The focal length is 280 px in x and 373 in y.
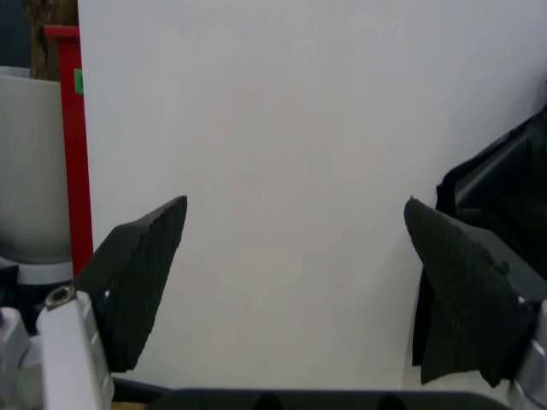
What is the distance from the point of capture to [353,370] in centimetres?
53.1

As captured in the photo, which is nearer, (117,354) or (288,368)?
(117,354)

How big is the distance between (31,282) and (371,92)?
36.25 inches

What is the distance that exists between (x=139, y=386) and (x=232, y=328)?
22.1cm

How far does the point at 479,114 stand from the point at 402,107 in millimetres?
117

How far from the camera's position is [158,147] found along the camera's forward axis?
47.5 cm

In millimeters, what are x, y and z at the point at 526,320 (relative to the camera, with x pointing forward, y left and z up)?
(70, -64, -21)

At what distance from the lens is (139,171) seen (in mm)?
486

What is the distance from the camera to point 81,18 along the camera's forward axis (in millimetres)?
441

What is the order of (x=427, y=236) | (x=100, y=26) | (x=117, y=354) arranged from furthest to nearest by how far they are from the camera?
(x=100, y=26), (x=427, y=236), (x=117, y=354)

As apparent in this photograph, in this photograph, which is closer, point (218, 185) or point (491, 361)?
point (491, 361)

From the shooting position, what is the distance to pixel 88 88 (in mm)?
464

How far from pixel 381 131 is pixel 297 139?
13.4 centimetres

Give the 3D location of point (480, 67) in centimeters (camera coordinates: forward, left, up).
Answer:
(41.1, -31.1, 15.7)

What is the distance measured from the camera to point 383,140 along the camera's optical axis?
44.4 cm

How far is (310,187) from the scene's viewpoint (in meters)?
0.468

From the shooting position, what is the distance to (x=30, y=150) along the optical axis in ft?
2.198

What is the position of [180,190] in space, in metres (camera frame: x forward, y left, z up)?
(0.487, 0.160, 0.022)

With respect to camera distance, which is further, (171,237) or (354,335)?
(354,335)

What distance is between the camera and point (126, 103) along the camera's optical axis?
46.4 centimetres

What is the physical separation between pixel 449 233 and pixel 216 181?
416 millimetres

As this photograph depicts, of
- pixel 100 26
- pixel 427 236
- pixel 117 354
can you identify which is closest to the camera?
pixel 117 354

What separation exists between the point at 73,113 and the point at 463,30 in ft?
2.531
